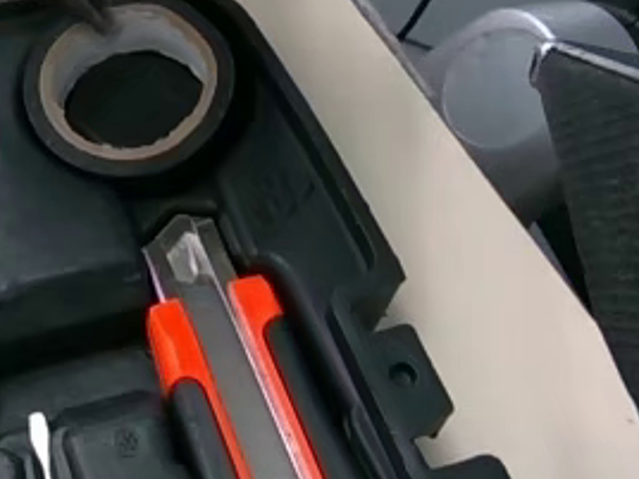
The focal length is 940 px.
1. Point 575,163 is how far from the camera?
99 mm.
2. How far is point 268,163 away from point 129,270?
47 mm.
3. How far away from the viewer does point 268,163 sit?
236 mm.
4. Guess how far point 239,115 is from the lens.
237 mm.
